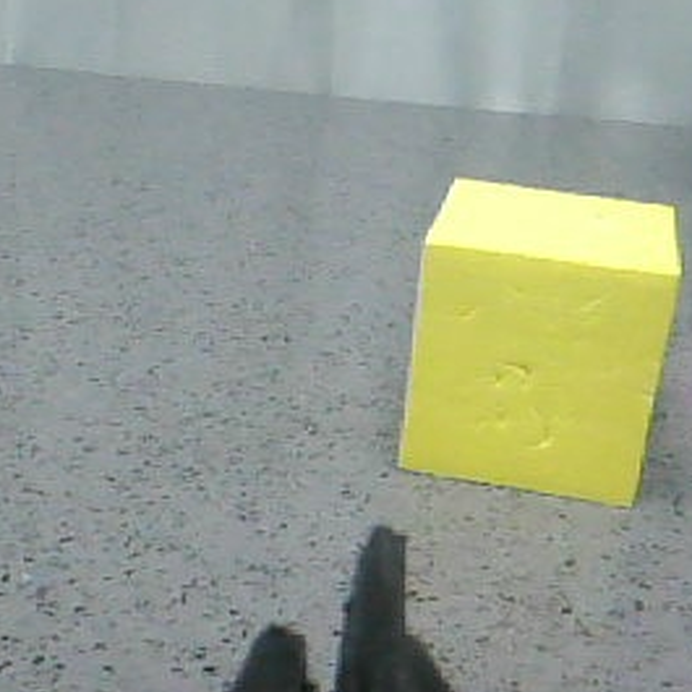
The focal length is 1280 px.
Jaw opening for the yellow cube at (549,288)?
About 59 millimeters.
